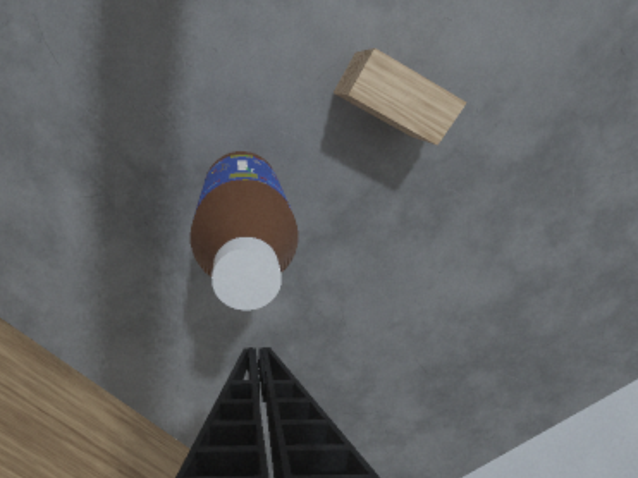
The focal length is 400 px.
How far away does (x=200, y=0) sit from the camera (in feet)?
0.87

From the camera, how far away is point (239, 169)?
24.2 centimetres

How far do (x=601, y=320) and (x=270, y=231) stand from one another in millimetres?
366

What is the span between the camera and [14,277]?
298mm

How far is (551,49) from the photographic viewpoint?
0.33 m

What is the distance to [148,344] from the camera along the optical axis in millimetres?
348

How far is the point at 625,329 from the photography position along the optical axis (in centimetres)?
43.8

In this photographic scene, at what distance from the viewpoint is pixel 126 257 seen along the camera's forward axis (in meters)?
0.31

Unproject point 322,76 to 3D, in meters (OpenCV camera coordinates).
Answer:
(-0.003, -0.114, 0.299)

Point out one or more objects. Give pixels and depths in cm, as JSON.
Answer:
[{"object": "block", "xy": [399, 95], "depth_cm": 27.3}, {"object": "bottle", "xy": [245, 222], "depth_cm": 18.7}]

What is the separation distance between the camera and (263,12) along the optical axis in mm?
276

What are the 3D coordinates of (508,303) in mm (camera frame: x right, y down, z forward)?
(157, 59, 404)
